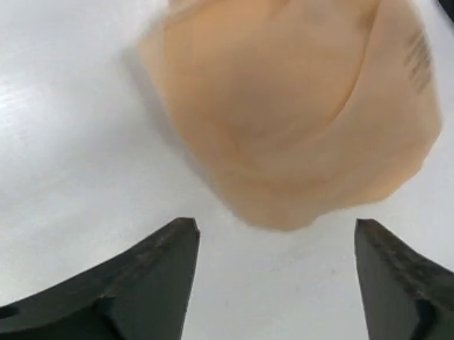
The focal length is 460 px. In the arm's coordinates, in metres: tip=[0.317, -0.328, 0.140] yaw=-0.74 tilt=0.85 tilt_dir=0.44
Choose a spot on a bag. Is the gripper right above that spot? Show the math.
Bag: pixel (287, 59)
Going straight down, the gripper lands at: (196, 180)
Offset right in the image ≈ 0.037 m
Offset up in the image ≈ 0.063 m
Image right, in the arm's axes = (cos(yaw), sin(yaw)) = (cos(-0.74), sin(-0.74)) = (0.738, -0.674)
Image up, in the arm's axes = (-sin(yaw), cos(yaw)) = (0.674, 0.738)
Move = offset right × image right + offset up × image up = 0.037 × (0.738, -0.674) + 0.063 × (0.674, 0.738) = (0.070, 0.022) m
New position = tip + move = (0.317, -0.328) + (0.070, 0.022) = (0.387, -0.306) m
Length of the move = √(0.070² + 0.022²) = 0.073 m
Lined up (within 0.02 m)? 0.073 ≥ 0.02, so no
